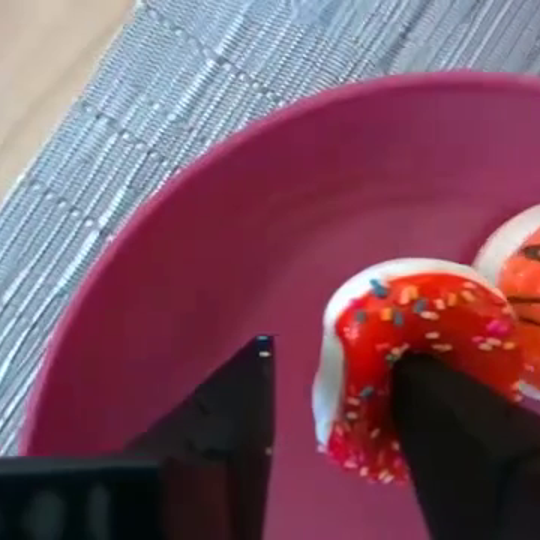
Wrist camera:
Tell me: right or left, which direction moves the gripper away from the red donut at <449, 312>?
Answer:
Left.
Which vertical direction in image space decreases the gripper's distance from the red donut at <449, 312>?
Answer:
Up.
